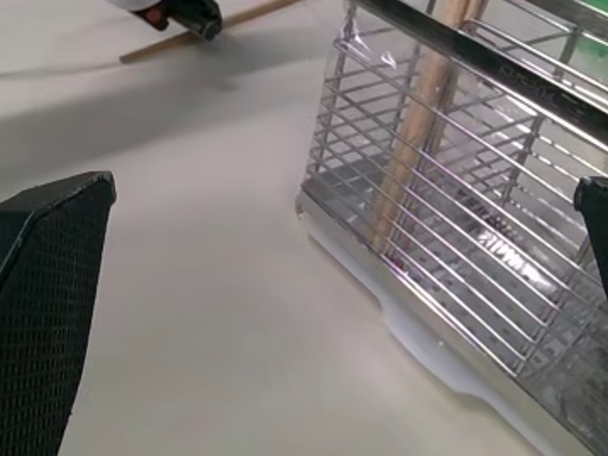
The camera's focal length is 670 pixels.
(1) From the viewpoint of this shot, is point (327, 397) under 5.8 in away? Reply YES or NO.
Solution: NO.
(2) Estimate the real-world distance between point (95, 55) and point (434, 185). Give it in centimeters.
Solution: 29.6 cm.
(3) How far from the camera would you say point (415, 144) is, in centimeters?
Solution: 28.3 cm.
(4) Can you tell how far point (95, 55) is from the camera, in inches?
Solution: 18.4 in.
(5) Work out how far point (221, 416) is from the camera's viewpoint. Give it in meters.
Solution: 0.276 m.
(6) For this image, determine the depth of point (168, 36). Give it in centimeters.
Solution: 51.1 cm.
